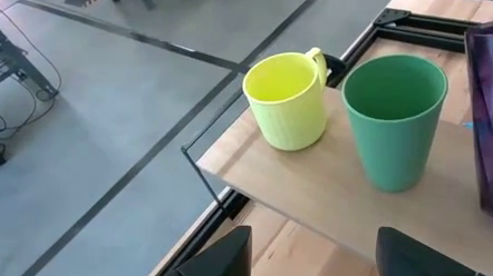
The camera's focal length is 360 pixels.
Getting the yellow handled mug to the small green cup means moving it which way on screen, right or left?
Right
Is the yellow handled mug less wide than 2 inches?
No
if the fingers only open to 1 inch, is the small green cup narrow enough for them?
No
